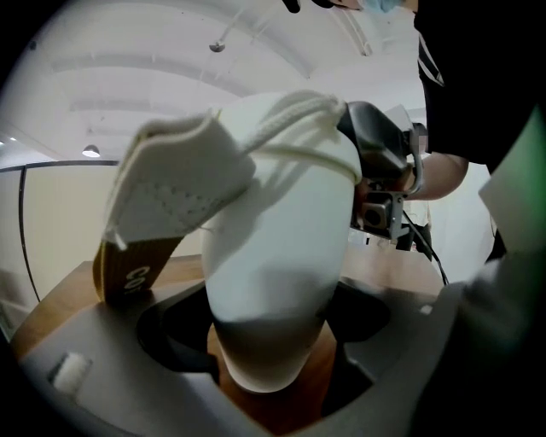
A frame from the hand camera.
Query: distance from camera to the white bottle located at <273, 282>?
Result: around 5.8 cm
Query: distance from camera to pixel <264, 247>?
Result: around 5.6 cm
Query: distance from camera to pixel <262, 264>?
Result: around 5.7 cm
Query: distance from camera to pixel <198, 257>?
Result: around 36.3 cm
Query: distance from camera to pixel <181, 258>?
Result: around 33.5 cm
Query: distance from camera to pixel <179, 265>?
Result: around 28.1 cm
